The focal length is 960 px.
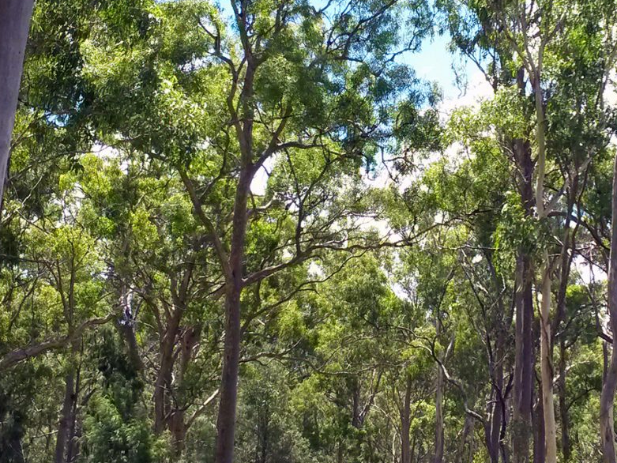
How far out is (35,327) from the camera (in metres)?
28.5

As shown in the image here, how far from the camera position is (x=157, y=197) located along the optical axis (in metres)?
20.4

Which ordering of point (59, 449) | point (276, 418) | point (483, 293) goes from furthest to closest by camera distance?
point (276, 418), point (59, 449), point (483, 293)

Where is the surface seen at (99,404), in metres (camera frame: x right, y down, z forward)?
(-4.72, 3.96, 22.88)

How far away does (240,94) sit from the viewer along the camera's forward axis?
56.2 feet

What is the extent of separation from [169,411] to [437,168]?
40.8 feet

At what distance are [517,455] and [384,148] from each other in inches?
295

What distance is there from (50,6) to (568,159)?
7.33 metres

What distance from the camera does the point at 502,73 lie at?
51.9 ft

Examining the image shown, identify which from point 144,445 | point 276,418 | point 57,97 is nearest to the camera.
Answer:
point 57,97

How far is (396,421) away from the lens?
51.9 metres

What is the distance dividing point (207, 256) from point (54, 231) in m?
3.51

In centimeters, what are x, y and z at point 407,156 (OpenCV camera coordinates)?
(181, -138, 1740)

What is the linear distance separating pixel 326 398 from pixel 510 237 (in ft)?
96.3

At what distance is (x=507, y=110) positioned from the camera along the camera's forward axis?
13.5 meters

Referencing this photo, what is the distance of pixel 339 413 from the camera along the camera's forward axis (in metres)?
38.2

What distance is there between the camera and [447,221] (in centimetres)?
1765

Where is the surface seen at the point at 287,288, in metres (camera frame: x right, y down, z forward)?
(-0.51, 1.53, 26.24)

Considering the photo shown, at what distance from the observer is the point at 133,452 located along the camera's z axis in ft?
69.5

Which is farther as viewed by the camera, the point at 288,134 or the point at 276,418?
the point at 276,418

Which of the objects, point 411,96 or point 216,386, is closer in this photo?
point 411,96

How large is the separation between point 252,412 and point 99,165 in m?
25.4

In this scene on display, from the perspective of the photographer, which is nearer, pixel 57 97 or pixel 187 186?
pixel 57 97
